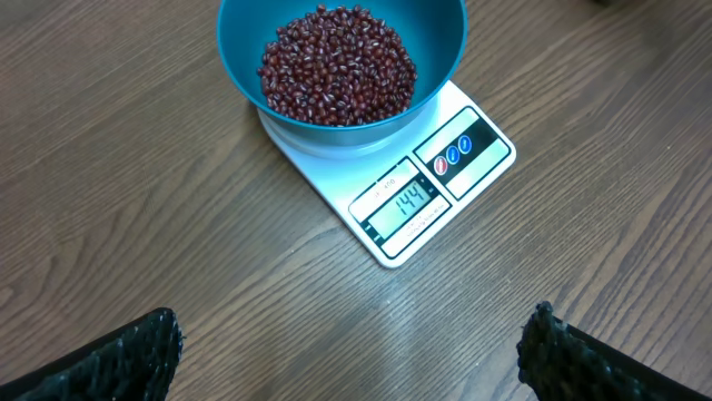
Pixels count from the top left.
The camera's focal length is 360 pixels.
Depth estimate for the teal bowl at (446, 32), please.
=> about 26.0 centimeters
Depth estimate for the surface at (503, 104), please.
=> about 33.4 centimeters
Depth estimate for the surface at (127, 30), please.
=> about 36.4 centimeters
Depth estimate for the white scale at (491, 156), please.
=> about 30.2 centimeters
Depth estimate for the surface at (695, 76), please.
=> about 34.1 centimeters
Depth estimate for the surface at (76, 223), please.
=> about 30.5 centimeters
